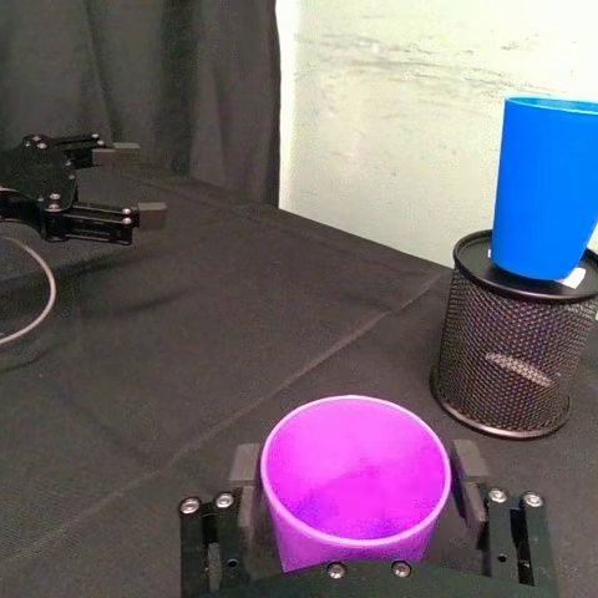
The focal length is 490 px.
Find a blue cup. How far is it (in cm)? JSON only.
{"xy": [564, 150], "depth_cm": 20.8}
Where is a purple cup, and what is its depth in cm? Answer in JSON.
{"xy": [354, 470], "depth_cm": 17.3}
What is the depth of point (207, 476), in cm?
25.6
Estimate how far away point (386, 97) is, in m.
0.80
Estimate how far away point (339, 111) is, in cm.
87.4
